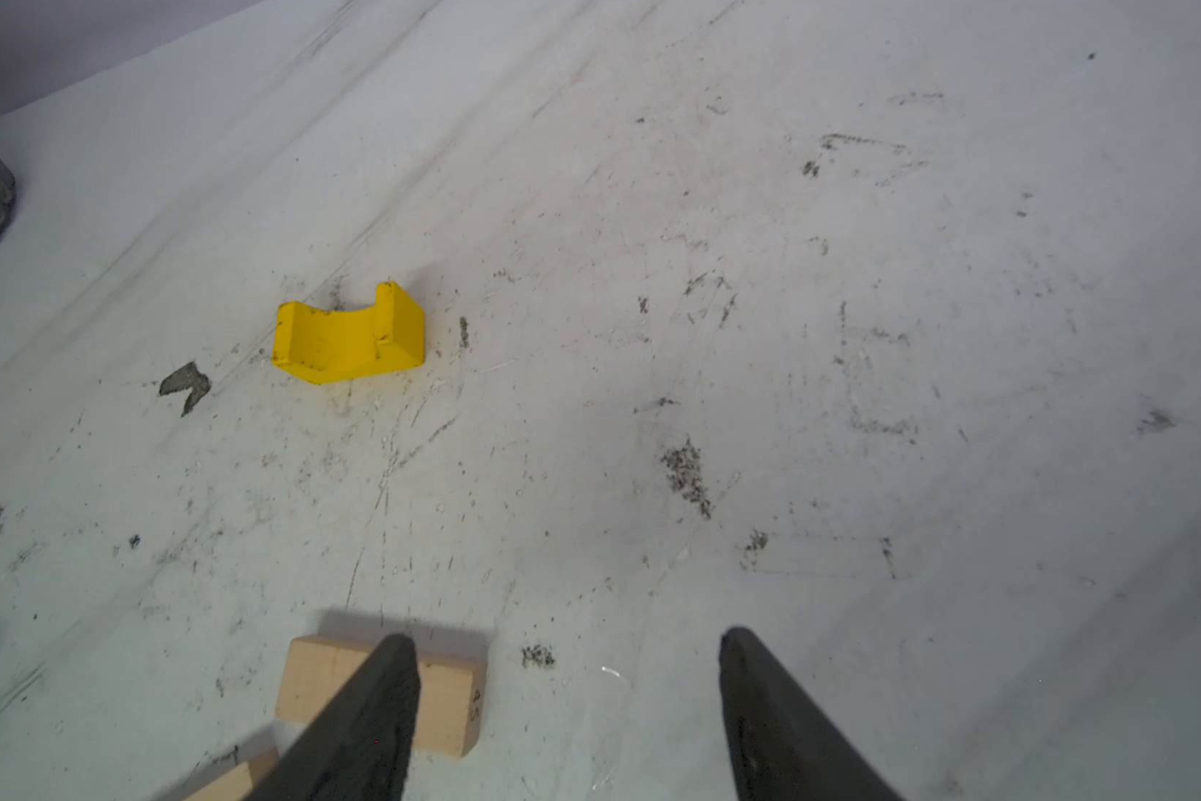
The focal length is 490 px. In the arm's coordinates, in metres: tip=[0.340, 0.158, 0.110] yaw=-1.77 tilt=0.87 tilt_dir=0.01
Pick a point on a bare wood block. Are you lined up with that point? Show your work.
Bare wood block: pixel (322, 663)
Spot straight below the gripper: (618, 622)
Gap right in the image ~ -0.109 m
Gap up in the image ~ -0.014 m
Image right, in the arm's axes = (cos(yaw), sin(yaw)) = (cos(-1.77), sin(-1.77)) = (-0.198, -0.980)
Image up, in the arm's axes = (-sin(yaw), cos(yaw)) = (0.980, -0.198)
Move = gap right * image right + gap up * image up = -0.109 * (-0.198, -0.980) + (-0.014) * (0.980, -0.198) = (0.008, 0.110) m
Goal = tip + move = (0.340, 0.158) + (0.008, 0.110) = (0.348, 0.268) m
Length of the move = sqrt(0.008**2 + 0.110**2) = 0.110 m
Lined up (within 0.02 m)? 0.110 >= 0.02, so no
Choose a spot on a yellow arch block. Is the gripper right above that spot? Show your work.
Yellow arch block: pixel (327, 346)
Spot straight below the gripper: (618, 622)
Gap right in the image ~ -0.126 m
Gap up in the image ~ 0.107 m
Image right, in the arm's axes = (cos(yaw), sin(yaw)) = (cos(-1.77), sin(-1.77)) = (-0.198, -0.980)
Image up, in the arm's axes = (-sin(yaw), cos(yaw)) = (0.980, -0.198)
Move = gap right * image right + gap up * image up = -0.126 * (-0.198, -0.980) + 0.107 * (0.980, -0.198) = (0.130, 0.102) m
Goal = tip + move = (0.340, 0.158) + (0.130, 0.102) = (0.470, 0.260) m
Length of the move = sqrt(0.130**2 + 0.102**2) = 0.165 m
Lined up (within 0.02 m)? 0.165 >= 0.02, so no
